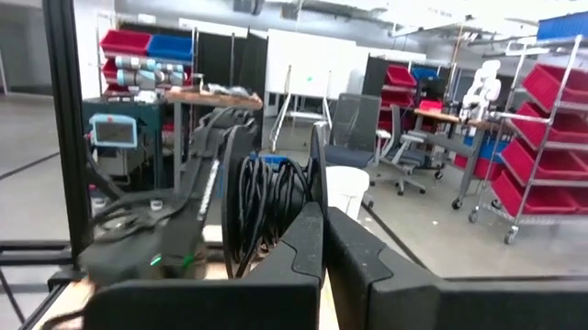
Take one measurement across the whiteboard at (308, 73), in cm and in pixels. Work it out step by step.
True size ≈ 93.5 cm
Edges: (306, 95), (312, 35)
Apparent size = sqrt((312 - 306)^2 + (95 - 35)^2) = 60 px
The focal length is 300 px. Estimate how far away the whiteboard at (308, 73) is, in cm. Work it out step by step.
Distance = focal length * true size / apparent size = 300 * 93.5 / 60 = 467.5 cm
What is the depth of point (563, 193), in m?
2.686
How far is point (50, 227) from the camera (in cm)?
201.7
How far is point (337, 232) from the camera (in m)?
0.082
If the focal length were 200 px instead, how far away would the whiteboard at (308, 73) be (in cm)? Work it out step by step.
Distance = focal length * true size / apparent size = 200 * 93.5 / 60 = 311.7 cm
